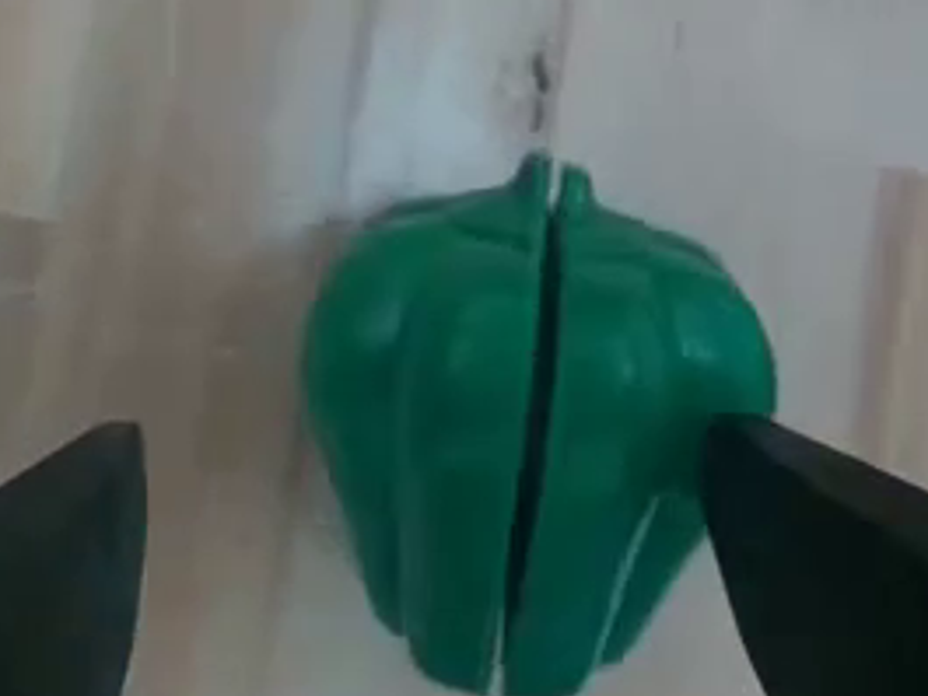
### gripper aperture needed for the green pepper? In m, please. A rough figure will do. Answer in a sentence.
It measures about 0.05 m.

